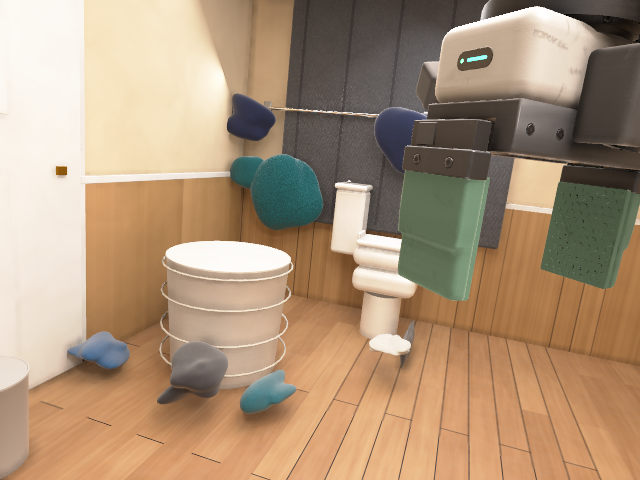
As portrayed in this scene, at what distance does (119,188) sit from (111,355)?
2.863 ft

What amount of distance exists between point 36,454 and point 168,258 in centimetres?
92.7

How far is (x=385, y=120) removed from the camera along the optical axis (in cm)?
297.3

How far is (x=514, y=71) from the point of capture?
16.6 cm

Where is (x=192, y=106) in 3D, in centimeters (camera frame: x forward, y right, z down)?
(290.5, -83.6, -87.5)

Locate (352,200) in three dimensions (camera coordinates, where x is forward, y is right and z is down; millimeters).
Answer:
(3135, 230, -279)

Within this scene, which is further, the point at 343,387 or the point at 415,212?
the point at 343,387

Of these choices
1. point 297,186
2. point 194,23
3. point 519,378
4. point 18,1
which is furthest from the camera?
point 297,186

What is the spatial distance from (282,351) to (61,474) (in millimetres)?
1309

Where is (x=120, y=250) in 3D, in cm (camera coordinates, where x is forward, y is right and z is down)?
(246.6, -111.0, 5.8)

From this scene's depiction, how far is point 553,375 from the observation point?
2.708 meters

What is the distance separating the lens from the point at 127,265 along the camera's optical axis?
2538 millimetres

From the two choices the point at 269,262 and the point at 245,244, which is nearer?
the point at 269,262

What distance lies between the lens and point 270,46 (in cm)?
343.4

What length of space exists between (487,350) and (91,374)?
2394 millimetres

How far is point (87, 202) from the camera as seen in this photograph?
2.198 meters

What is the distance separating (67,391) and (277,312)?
40.63 inches

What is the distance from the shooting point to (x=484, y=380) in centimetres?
255.7

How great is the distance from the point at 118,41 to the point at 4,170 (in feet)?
2.971

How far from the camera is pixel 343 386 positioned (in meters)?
2.338

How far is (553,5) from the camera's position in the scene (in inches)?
6.74

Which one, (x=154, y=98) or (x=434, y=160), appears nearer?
(x=434, y=160)

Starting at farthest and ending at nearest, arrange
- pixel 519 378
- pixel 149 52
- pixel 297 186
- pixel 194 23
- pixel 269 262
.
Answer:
pixel 297 186
pixel 194 23
pixel 519 378
pixel 149 52
pixel 269 262
